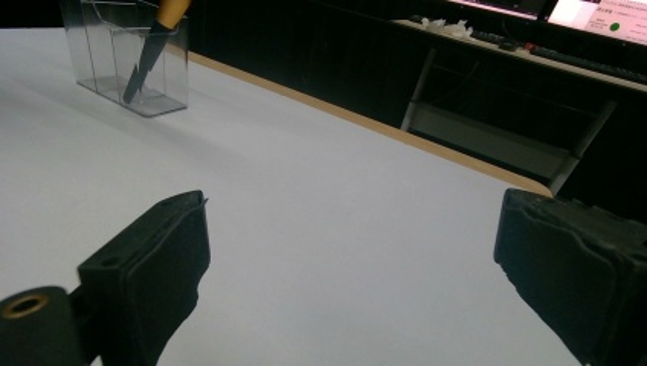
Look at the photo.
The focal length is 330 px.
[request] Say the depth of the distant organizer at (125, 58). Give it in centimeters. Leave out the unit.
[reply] 32.8
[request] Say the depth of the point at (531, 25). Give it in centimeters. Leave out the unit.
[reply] 135.2
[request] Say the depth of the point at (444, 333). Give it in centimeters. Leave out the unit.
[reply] 20.1
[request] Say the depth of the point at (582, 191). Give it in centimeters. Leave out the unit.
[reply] 158.2
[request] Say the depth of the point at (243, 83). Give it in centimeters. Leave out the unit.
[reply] 51.9
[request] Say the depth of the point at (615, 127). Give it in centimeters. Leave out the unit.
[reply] 138.3
